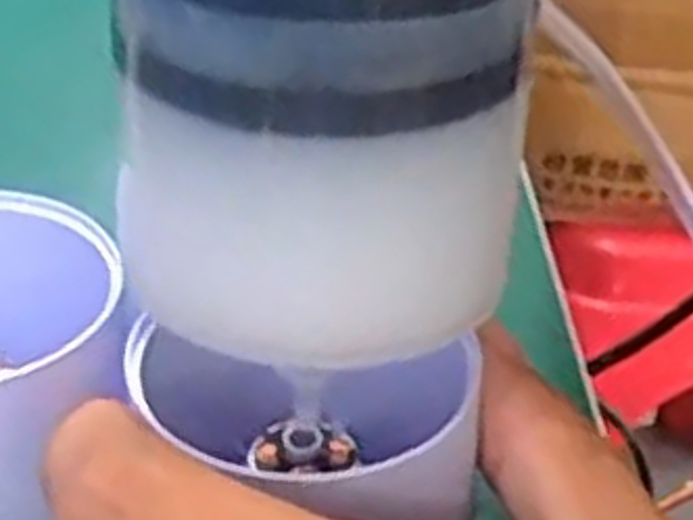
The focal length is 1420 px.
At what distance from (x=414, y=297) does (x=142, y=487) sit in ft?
0.134

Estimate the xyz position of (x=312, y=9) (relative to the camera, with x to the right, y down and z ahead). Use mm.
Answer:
(-4, -27, 154)

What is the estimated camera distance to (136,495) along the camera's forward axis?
167 mm

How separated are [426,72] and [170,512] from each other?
0.059 meters

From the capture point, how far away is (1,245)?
0.235 m

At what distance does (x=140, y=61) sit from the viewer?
168mm

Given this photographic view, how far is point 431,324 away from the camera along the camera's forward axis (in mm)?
181

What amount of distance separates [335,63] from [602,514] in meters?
0.077

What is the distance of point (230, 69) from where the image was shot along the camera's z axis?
16.0cm

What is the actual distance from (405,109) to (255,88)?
0.017 m

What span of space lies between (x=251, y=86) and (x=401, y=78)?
0.66 inches

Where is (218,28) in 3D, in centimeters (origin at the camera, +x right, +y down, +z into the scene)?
(-1.4, -2.6, 15.8)

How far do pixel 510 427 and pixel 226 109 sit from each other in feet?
0.237

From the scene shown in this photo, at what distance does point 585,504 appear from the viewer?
0.199 metres

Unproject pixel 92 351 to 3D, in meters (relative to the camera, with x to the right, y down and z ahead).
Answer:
(-0.037, 0.013, 0.206)

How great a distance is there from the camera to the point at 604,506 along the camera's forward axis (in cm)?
19.8

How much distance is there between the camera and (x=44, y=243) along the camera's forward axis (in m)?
0.236

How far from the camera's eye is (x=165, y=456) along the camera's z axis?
0.170m
